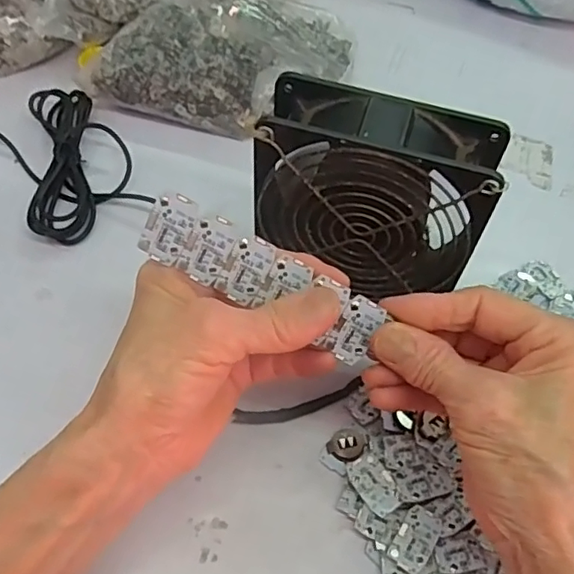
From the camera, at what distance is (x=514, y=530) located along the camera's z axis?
0.656 feet

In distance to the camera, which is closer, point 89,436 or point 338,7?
point 89,436

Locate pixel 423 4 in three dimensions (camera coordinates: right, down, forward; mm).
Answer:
(129, -263, 547)

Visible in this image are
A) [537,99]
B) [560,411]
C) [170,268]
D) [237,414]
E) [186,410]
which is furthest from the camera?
[537,99]

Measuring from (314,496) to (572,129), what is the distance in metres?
0.365

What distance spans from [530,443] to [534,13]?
1.529 feet

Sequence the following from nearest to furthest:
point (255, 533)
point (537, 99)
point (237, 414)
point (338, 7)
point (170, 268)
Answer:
point (170, 268) → point (255, 533) → point (237, 414) → point (537, 99) → point (338, 7)

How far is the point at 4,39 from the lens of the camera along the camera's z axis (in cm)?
43.8

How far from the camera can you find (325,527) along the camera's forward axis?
0.890ft

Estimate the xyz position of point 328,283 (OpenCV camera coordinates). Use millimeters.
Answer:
(18, -1, 240)

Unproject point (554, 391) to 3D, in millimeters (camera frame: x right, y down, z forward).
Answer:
(100, 39, 206)

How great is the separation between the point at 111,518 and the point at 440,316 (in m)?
0.157

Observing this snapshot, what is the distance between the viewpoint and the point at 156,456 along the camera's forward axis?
0.725 feet

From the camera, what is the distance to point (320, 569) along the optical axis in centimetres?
26.1

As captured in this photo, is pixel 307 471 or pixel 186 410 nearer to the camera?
pixel 186 410

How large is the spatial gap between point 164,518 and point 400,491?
0.381 feet

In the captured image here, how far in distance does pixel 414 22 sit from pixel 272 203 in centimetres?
32.5

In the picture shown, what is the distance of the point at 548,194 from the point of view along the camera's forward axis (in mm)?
417

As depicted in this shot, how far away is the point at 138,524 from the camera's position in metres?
0.269

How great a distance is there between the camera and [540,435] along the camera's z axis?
0.647 ft

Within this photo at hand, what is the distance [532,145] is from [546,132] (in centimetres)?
2.2

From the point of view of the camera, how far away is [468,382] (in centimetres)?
21.4

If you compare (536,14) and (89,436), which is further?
(536,14)
